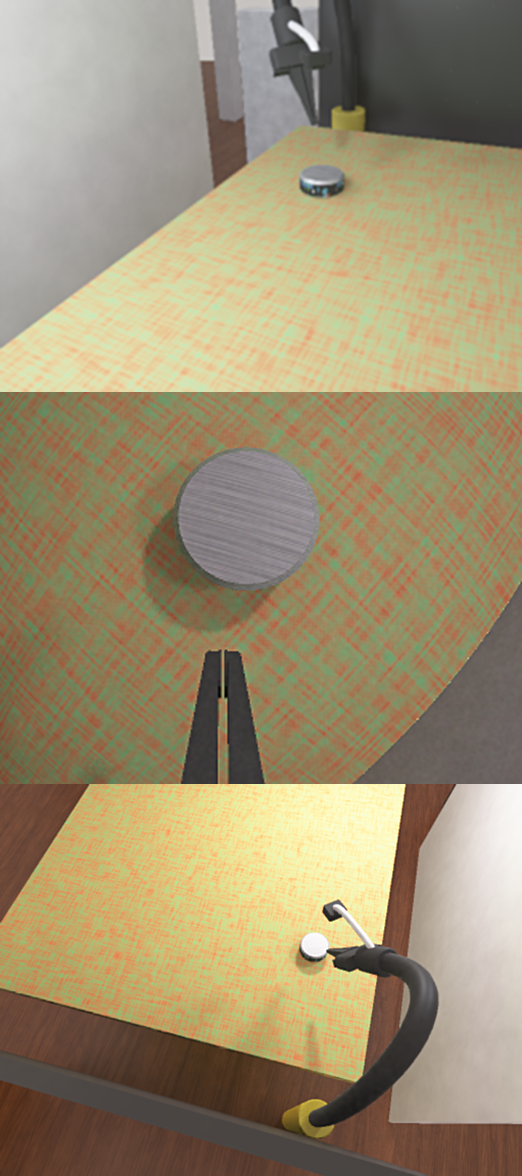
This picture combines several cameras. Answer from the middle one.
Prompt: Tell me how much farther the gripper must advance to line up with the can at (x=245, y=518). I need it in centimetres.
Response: about 9.4 cm

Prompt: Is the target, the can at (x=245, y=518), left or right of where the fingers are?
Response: right

